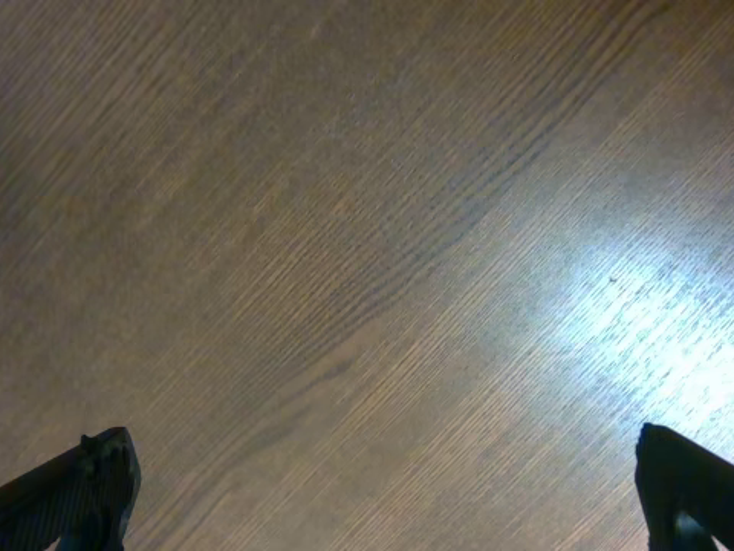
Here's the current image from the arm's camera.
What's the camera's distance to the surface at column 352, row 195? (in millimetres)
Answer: 270 mm.
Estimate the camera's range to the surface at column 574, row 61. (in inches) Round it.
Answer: 11 in.
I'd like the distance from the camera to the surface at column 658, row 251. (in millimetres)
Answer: 285 mm.
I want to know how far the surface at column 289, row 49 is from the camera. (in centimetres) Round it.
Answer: 26 cm.
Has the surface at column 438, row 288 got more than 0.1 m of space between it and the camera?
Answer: Yes.
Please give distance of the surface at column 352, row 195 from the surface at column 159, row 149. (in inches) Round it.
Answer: 4 in.
